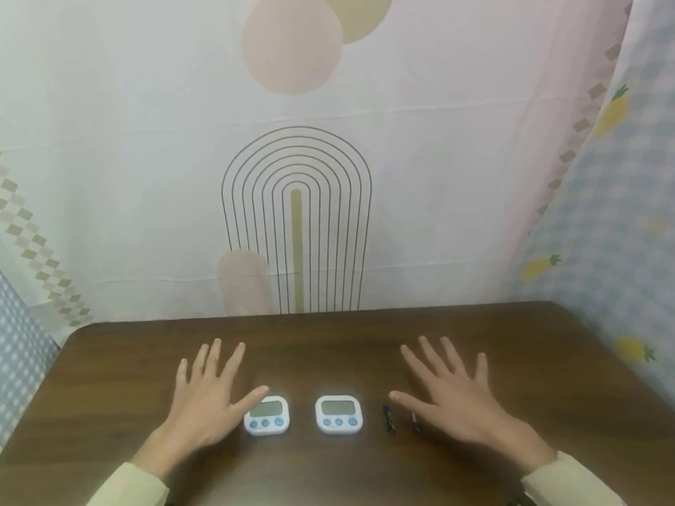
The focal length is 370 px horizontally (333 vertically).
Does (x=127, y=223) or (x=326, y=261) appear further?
(x=326, y=261)

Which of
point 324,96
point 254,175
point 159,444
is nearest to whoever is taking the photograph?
point 159,444

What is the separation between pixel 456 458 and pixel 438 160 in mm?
467

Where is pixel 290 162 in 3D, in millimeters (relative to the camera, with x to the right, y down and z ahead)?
(-72, -155, 566)

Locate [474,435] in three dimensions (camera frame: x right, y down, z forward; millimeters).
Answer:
(160, 240, 481)

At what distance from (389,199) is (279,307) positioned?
0.322m

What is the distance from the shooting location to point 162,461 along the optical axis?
39.9cm

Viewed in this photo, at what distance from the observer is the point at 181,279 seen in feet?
2.166

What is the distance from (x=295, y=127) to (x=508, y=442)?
50.7cm

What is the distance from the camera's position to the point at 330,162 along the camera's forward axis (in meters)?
0.577

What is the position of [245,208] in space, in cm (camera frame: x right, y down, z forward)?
(-15.1, -8.2, 59.7)

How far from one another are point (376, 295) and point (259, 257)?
0.258 m

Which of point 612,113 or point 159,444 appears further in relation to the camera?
point 612,113

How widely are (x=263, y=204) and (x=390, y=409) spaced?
1.331 ft

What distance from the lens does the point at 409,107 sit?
1.773 feet

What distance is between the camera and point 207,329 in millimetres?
723

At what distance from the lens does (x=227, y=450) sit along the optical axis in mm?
522

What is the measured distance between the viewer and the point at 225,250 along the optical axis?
63.6 cm

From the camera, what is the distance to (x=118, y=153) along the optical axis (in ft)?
1.624

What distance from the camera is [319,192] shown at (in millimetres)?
607

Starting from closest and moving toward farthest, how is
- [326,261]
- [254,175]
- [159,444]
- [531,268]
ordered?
[159,444] < [254,175] < [326,261] < [531,268]

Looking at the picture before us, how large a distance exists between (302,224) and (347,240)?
0.090m

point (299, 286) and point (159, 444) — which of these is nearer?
point (159, 444)
